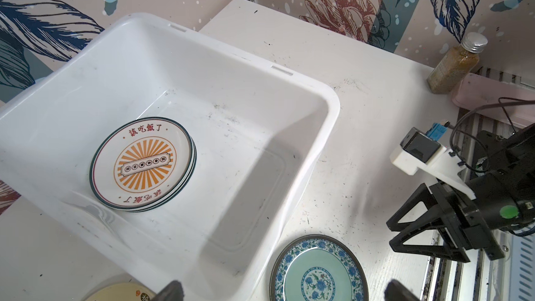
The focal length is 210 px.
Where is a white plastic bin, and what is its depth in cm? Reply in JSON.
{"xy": [332, 99], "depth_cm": 30.1}
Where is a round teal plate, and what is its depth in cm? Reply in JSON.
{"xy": [317, 295], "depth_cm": 32.8}
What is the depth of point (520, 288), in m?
0.335
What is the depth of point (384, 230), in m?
0.373
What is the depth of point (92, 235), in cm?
22.2
